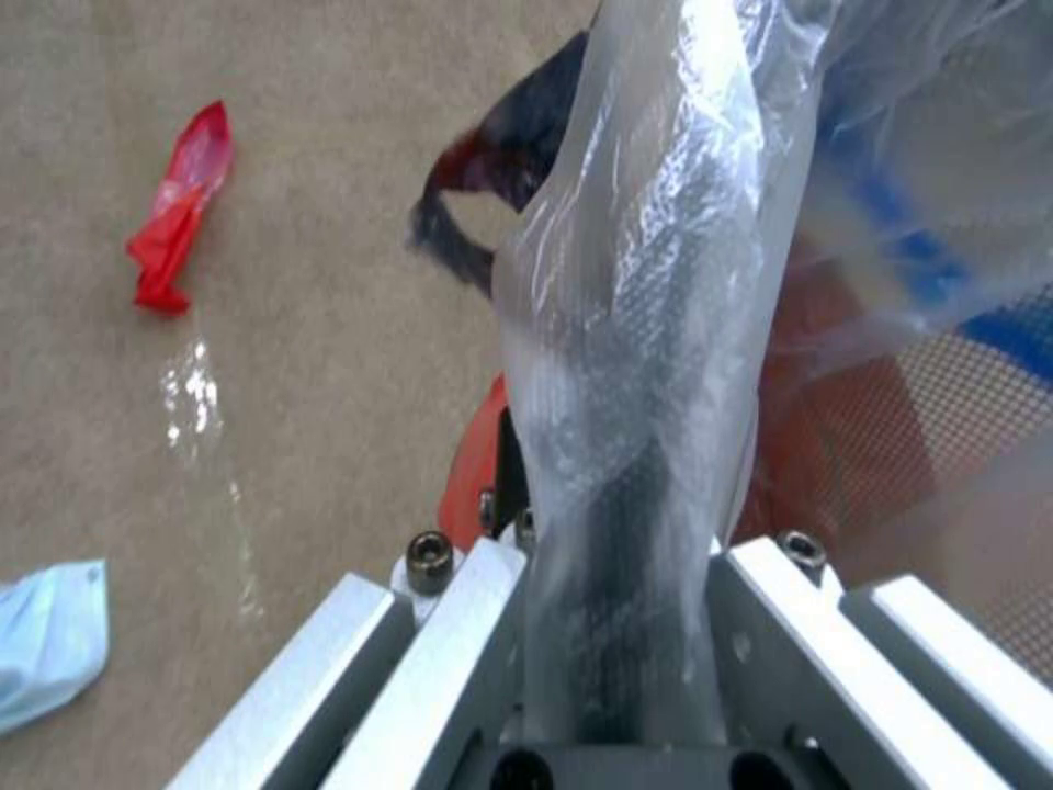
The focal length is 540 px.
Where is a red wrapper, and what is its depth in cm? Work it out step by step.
Location: (178, 205)
Edge pixels: (147, 309), (212, 103)
Apparent size = sqrt((212 - 147)**2 + (309 - 103)**2) = 216 px
True size ~ 21.8 cm
Depth = focal length * true size / apparent size = 540 * 21.8 / 216 = 54.5 cm
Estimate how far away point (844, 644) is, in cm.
7.0
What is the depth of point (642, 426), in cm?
9.1
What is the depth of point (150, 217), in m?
0.562
